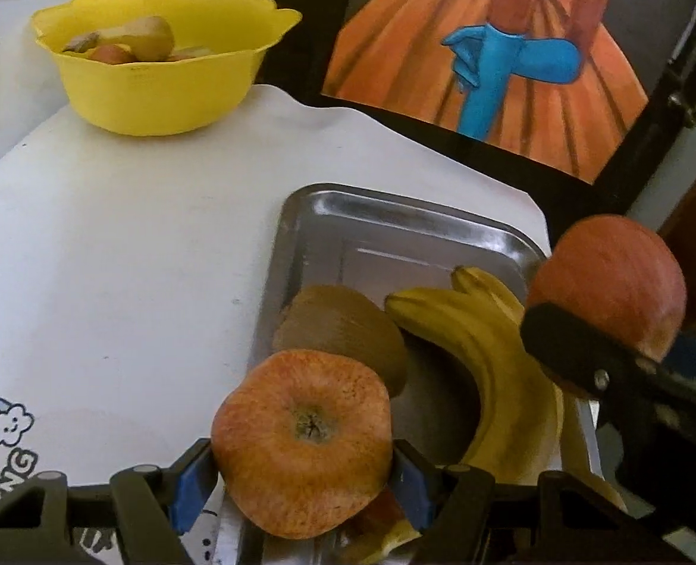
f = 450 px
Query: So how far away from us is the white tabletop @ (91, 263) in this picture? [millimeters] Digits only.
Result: 234
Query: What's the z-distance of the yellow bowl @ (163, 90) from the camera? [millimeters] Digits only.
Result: 277
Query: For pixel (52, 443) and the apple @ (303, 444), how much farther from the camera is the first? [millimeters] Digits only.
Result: 39
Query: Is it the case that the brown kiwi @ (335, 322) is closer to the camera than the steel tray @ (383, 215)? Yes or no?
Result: yes
